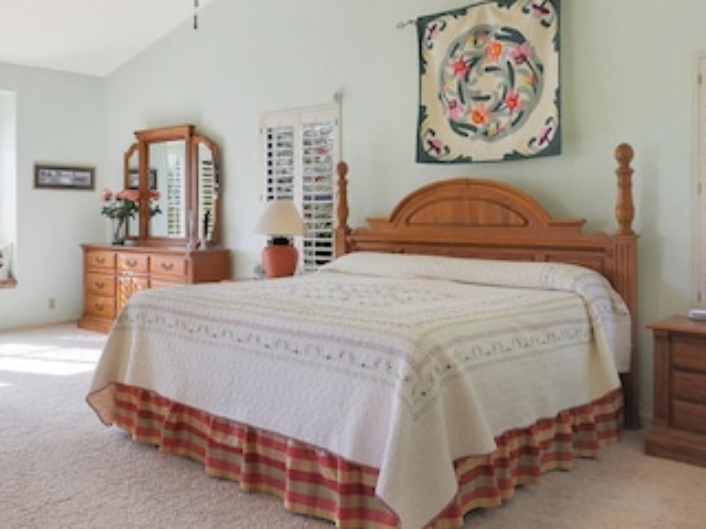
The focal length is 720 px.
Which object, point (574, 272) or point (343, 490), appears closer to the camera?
point (343, 490)

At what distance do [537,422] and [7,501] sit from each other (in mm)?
2199

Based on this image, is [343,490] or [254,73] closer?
[343,490]

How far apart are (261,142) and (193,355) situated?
2.96 meters

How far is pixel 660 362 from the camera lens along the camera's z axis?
368 cm

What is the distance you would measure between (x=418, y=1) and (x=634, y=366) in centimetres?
269

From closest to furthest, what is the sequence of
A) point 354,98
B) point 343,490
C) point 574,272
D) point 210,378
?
point 343,490 < point 210,378 < point 574,272 < point 354,98

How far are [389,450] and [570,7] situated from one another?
9.94ft

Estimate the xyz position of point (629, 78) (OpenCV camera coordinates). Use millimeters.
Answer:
(1507, -1039, 4100)

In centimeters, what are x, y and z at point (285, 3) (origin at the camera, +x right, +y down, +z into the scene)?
(-55, -209, 557)

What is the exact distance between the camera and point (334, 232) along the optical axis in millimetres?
5279

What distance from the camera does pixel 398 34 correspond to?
4995mm

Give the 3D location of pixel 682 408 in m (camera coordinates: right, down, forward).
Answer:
(1.52, 0.66, 3.62)

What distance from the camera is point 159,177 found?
21.8 feet

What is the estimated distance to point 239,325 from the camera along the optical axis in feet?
10.1

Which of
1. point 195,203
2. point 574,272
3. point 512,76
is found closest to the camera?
point 574,272

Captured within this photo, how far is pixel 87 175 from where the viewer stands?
714cm

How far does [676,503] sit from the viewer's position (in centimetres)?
309

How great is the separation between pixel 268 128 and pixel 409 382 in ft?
12.3

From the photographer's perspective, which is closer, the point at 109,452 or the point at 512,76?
the point at 109,452

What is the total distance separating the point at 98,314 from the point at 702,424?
522cm

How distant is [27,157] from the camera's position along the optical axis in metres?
6.59

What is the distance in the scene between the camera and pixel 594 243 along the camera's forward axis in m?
4.08
